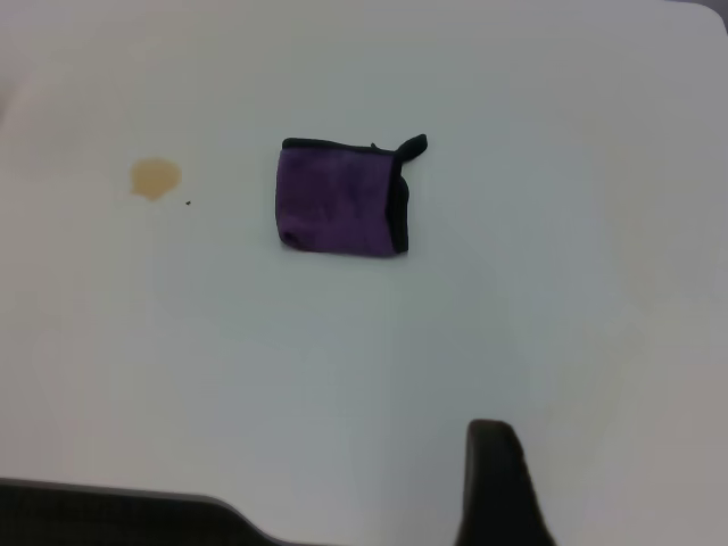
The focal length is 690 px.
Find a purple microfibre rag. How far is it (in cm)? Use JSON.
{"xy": [342, 196], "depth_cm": 57.3}
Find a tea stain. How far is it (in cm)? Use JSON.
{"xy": [155, 175], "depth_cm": 60.5}
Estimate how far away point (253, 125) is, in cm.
63.8
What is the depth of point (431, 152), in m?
0.626
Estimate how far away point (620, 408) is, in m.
0.506
